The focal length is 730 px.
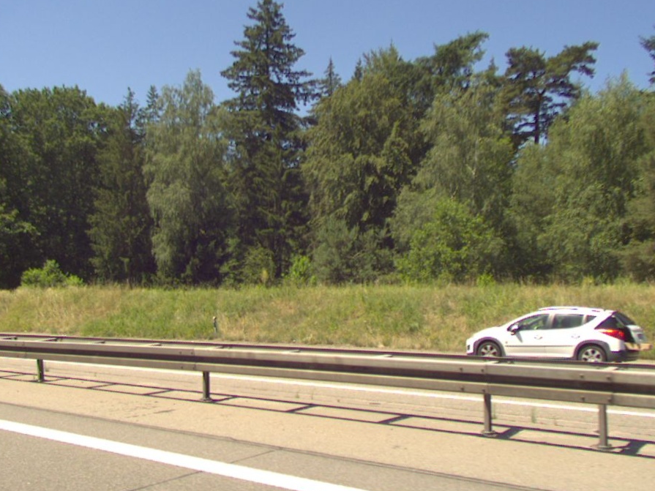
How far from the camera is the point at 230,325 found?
118 ft

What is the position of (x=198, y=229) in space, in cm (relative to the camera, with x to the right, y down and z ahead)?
(-1124, -136, 6264)

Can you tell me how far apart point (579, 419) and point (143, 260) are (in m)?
59.2

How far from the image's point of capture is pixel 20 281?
74072mm

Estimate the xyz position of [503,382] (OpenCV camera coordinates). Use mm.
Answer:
(1659, 1273, 7147)

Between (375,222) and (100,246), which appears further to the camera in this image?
(100,246)

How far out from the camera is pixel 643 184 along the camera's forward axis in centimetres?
3967

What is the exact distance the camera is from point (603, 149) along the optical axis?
40.5 m

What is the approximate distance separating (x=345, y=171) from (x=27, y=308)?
24.5 meters

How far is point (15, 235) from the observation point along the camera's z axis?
73795mm

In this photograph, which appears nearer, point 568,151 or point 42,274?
point 568,151

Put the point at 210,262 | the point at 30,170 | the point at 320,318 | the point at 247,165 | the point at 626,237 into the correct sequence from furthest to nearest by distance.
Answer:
the point at 30,170, the point at 247,165, the point at 210,262, the point at 626,237, the point at 320,318

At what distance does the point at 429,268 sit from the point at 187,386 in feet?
102

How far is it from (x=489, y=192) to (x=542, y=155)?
4395 millimetres

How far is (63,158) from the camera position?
7767 cm

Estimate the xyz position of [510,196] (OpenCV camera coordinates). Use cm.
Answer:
(1225, -319, 5179)

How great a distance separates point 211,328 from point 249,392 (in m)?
24.9

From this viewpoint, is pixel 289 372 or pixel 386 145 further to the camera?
pixel 386 145

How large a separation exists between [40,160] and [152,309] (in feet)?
142

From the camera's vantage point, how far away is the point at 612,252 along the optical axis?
124 ft

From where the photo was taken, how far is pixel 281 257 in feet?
203

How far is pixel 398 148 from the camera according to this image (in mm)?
57777

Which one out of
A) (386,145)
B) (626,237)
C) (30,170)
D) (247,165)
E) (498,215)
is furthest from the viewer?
(30,170)
